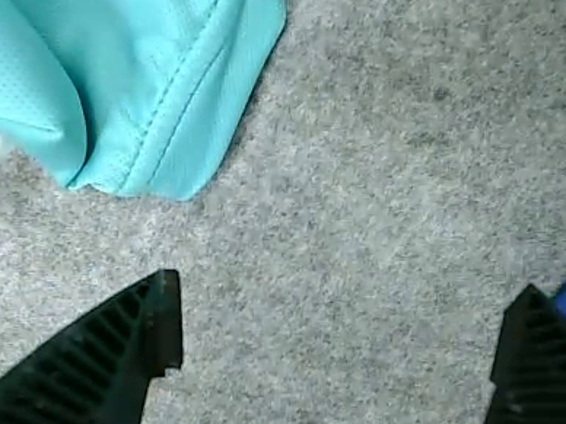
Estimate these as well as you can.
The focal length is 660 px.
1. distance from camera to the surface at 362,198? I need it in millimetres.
Depth: 208 mm.
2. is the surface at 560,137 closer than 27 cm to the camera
Yes.
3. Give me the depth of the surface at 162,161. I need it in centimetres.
Looks like 17.1 cm.
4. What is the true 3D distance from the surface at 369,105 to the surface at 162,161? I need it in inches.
Roughly 2.5 in.
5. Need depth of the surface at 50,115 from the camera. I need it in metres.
The surface at 50,115 sits about 0.149 m away.
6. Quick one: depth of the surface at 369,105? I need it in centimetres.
Approximately 19.5 cm.
